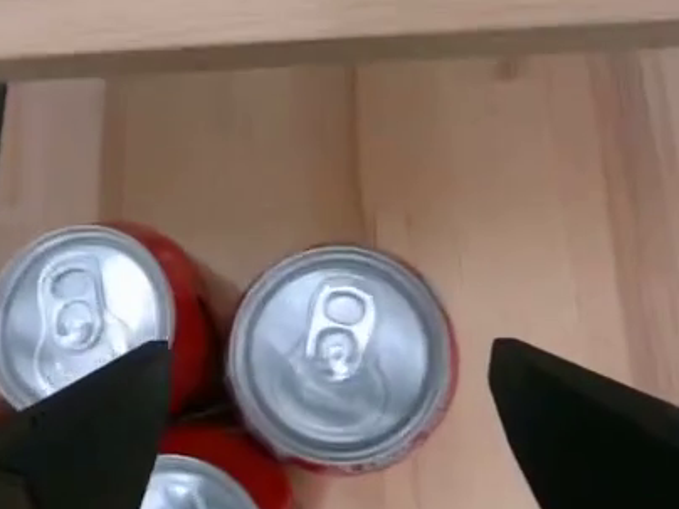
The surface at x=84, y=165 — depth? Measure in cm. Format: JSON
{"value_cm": 28.4}
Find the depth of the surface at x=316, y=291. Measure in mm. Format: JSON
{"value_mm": 147}
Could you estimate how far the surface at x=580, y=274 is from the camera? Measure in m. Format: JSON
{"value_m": 0.267}
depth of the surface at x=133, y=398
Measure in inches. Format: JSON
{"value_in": 3.2}
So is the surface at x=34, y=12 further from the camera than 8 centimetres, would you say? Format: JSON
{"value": true}
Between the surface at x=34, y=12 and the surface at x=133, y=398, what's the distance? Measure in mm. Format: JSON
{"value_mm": 119}
